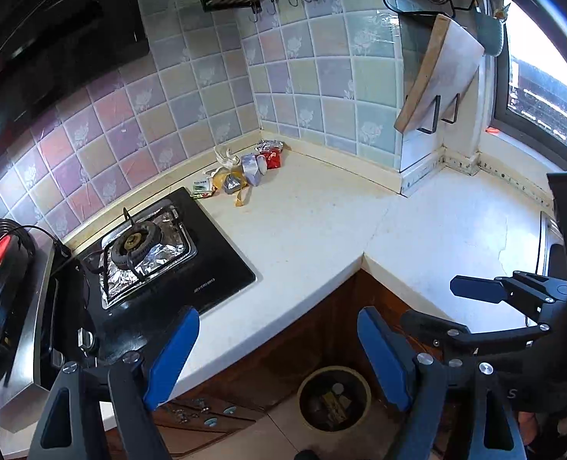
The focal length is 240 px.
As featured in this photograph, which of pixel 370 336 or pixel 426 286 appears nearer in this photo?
pixel 370 336

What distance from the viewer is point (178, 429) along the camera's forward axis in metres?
0.359

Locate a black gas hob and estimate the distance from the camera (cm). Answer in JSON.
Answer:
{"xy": [184, 259], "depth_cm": 38.1}

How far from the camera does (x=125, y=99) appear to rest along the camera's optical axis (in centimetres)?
45.3

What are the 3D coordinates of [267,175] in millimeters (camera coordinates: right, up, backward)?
(-39, 137, -578)

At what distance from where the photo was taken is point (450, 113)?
1.277ft

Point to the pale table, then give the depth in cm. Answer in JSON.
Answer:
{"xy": [315, 233], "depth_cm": 40.0}

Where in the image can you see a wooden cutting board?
(441, 71)

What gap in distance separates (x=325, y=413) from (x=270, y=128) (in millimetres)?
1022

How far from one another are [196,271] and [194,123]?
0.472 meters

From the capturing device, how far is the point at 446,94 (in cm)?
31.0

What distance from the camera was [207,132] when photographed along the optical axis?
0.655m

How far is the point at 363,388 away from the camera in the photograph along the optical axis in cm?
60.3

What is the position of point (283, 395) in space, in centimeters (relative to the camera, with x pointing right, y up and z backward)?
(0.5, -56.2, -66.7)

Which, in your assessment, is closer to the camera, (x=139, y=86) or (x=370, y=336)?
(x=370, y=336)

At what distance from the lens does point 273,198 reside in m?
0.495

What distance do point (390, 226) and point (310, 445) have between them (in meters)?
0.855

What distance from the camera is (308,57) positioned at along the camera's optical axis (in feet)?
1.412

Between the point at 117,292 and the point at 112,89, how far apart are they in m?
0.509

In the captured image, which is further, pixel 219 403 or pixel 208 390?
pixel 219 403
